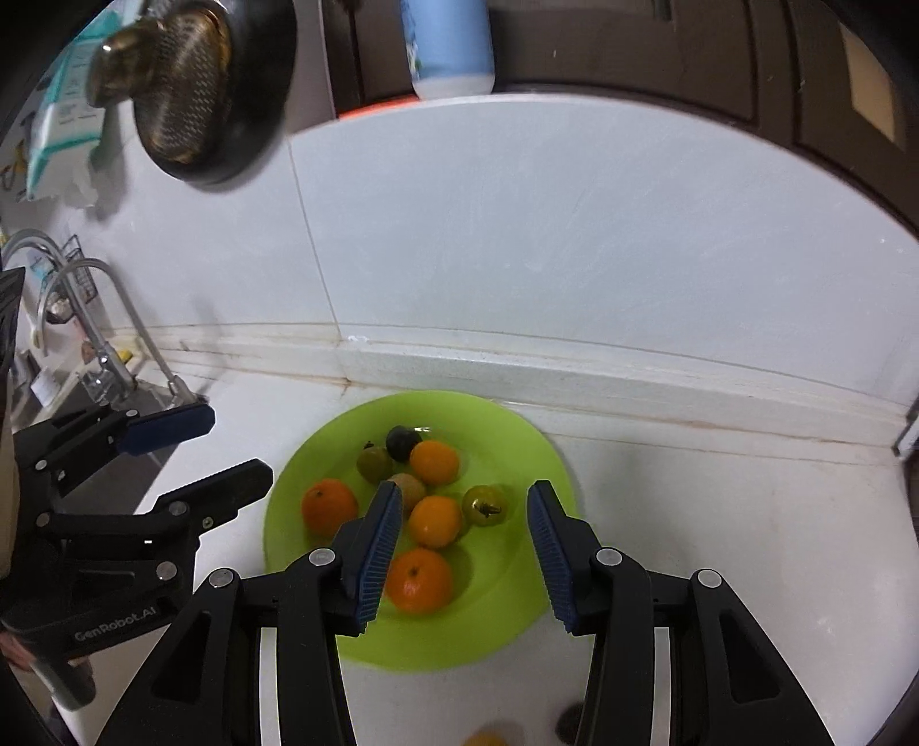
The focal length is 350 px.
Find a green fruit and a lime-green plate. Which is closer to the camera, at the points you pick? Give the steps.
Green fruit: pixel (483, 503), depth ≈ 21.0 cm
Lime-green plate: pixel (499, 597), depth ≈ 18.0 cm
Depths: 18.0 < 21.0
Closer to the camera: lime-green plate
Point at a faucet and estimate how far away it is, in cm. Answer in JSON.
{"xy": [180, 389], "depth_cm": 32.7}
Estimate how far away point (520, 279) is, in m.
0.245
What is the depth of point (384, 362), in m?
0.318
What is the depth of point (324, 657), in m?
0.046
